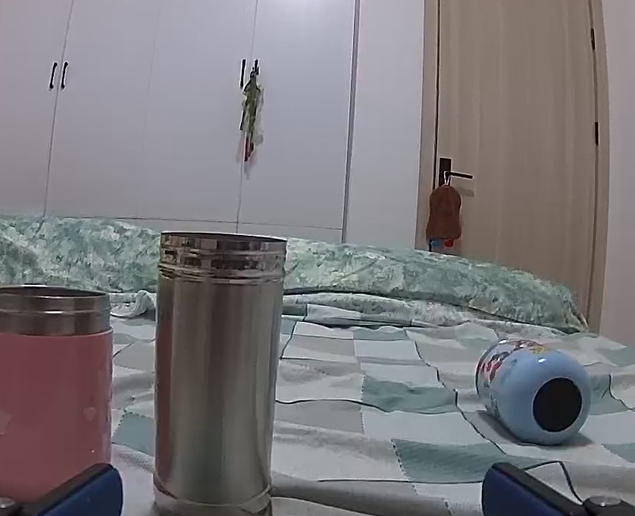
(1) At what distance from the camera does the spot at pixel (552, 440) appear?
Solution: approximately 0.43 m
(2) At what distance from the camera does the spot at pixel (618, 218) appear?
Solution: approximately 2.37 m
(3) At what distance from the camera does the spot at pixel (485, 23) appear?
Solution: approximately 2.41 m
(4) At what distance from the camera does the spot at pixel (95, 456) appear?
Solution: approximately 0.27 m
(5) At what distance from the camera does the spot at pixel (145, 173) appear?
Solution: approximately 2.32 m
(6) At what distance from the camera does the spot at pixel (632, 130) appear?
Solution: approximately 2.28 m
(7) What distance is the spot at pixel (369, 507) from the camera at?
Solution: approximately 0.29 m
